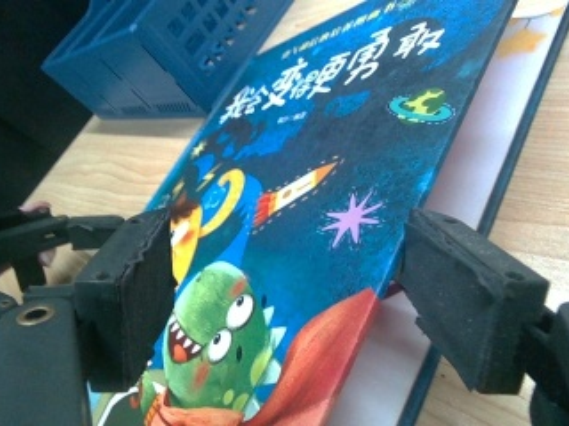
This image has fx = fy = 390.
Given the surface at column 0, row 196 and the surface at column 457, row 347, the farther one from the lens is the surface at column 0, row 196.
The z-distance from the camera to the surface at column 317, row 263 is 13.3 centimetres.
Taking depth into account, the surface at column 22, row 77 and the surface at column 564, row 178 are 122.1 centimetres apart.
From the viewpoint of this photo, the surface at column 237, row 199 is 20.2 centimetres away.
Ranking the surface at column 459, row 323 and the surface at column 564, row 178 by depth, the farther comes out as the surface at column 564, row 178.
